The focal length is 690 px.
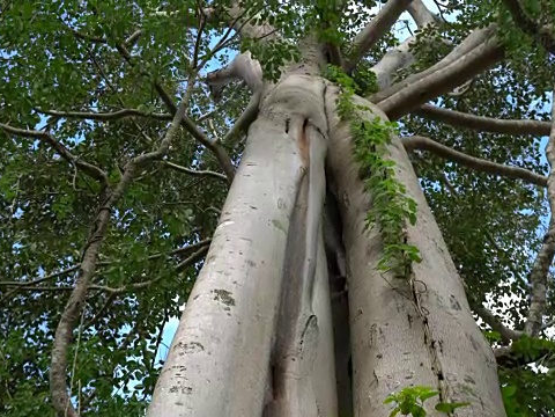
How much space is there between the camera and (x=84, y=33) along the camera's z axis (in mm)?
3973

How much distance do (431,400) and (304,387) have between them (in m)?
0.39

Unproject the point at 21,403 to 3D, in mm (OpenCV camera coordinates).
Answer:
(-1214, 923, 3259)

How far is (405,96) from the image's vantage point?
4441 millimetres

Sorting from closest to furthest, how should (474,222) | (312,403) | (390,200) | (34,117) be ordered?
(312,403)
(390,200)
(34,117)
(474,222)

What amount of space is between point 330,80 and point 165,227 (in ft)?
4.61

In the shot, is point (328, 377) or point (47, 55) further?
point (47, 55)

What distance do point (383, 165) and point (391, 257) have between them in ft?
2.23

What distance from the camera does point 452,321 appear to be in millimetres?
2100

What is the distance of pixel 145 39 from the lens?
3621mm

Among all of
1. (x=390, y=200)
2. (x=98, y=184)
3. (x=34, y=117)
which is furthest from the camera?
(x=98, y=184)

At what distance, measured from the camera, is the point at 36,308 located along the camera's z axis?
5091 mm

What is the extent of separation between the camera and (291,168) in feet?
9.88

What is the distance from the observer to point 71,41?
3581 mm

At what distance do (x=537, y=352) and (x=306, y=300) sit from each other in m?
0.91

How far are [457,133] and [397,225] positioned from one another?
4.63m

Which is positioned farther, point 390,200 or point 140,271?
point 140,271

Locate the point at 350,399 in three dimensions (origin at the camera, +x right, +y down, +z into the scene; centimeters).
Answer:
(25, 64, 233)

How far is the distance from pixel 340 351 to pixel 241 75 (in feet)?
12.7

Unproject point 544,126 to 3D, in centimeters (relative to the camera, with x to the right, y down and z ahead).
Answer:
(175, -54, 455)

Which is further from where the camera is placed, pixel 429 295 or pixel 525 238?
pixel 525 238

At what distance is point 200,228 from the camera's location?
589cm

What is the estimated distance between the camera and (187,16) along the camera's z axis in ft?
12.3
